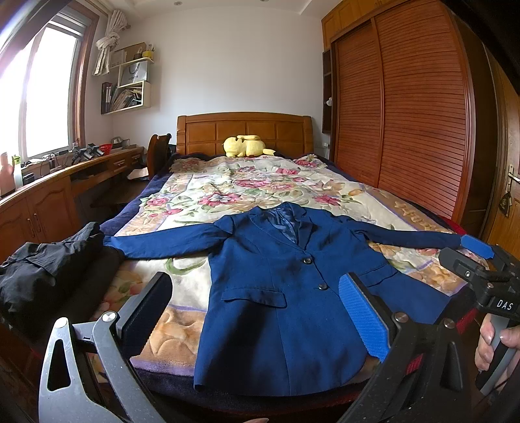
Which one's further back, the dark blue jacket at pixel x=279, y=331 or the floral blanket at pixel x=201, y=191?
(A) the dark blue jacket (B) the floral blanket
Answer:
B
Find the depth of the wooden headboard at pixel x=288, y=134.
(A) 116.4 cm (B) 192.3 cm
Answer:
B
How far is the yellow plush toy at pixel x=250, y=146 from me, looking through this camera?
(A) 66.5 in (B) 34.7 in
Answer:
A
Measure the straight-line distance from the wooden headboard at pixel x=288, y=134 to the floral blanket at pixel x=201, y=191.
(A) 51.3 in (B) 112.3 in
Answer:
A
